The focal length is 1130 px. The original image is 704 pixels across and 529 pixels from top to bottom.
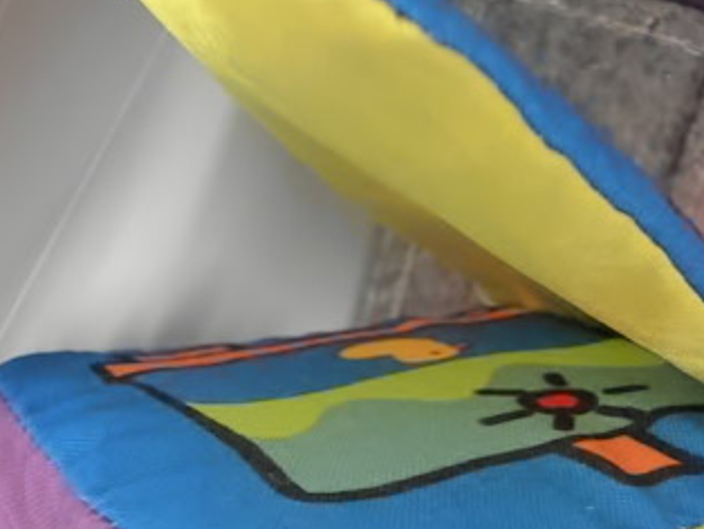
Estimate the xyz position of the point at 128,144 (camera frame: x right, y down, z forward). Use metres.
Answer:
(-0.040, -0.021, 0.212)

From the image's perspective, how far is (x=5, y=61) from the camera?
152mm

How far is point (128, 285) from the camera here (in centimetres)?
22.4

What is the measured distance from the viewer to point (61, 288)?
0.724ft

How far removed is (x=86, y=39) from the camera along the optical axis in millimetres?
172

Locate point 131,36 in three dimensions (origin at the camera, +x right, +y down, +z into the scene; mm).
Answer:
(-35, -36, 189)

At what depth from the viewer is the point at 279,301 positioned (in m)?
0.223

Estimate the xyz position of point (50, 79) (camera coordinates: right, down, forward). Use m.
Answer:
(-0.043, -0.026, 0.169)

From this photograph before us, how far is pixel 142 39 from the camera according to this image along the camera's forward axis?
7.63 inches

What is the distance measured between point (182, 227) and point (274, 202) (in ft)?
0.059

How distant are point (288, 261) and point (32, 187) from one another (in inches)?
2.03

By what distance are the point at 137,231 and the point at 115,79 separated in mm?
36

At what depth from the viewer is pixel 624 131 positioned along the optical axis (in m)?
0.191

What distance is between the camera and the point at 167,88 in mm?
209

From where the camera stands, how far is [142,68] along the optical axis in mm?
202
